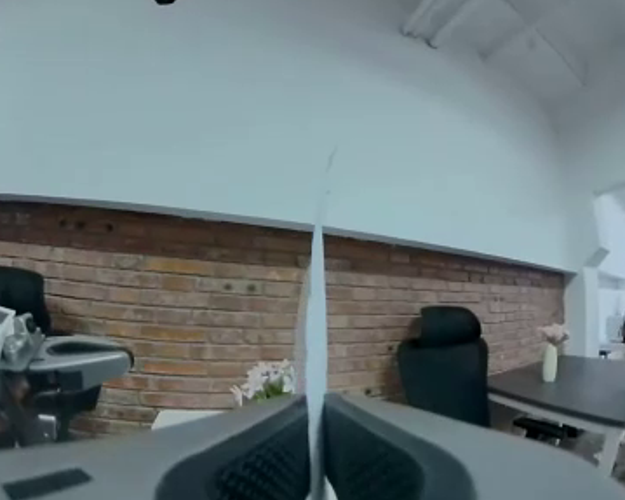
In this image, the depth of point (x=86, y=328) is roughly 0.733 m.
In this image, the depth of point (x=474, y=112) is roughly 1.466 m.
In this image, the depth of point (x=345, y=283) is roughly 1.079 m.
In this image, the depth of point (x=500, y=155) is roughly 1.465 m.
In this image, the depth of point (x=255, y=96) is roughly 0.960 m.
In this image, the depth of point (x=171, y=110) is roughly 0.837 m.
